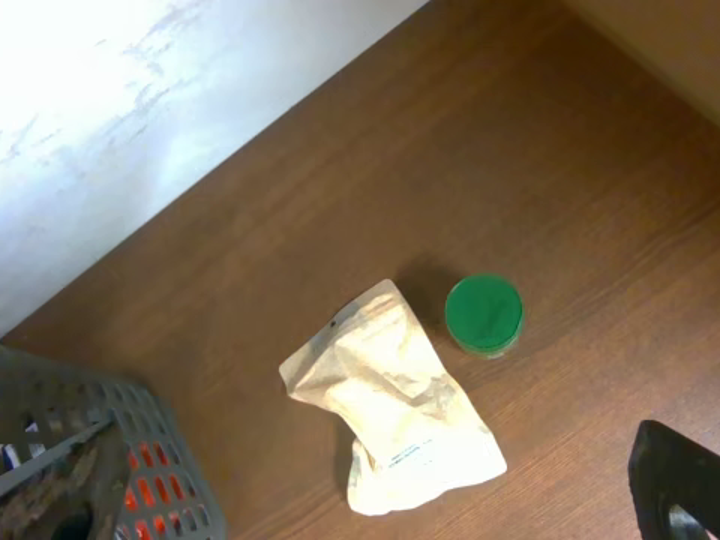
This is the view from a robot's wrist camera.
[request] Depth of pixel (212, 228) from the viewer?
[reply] Depth: 61.0 cm.
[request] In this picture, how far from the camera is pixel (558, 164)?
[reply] Close to 51.3 cm.
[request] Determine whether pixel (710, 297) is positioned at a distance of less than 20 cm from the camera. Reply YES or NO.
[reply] NO.
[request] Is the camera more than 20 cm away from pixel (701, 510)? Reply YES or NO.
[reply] NO.
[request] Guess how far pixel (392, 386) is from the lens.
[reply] It's 46.4 cm away.
